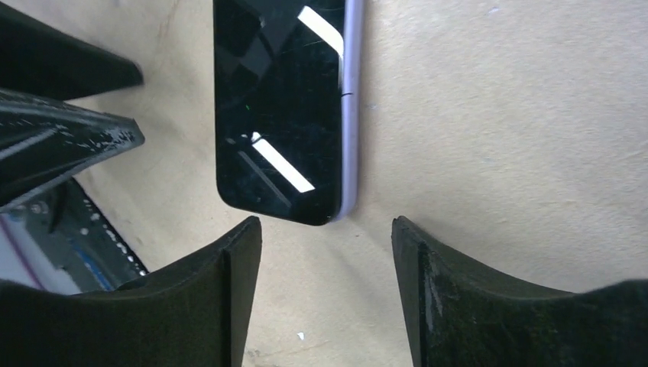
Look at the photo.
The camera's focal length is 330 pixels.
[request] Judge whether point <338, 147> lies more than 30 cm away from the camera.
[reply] Nope.
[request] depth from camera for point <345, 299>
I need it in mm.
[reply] Approx. 190 mm.
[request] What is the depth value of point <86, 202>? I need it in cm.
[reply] Approx. 30.0 cm.
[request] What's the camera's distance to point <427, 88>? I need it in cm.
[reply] Approx. 13.8 cm.
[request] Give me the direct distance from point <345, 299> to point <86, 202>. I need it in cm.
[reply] Approx. 26.1 cm.
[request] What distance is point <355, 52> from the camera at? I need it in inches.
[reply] Approx. 5.4 in.
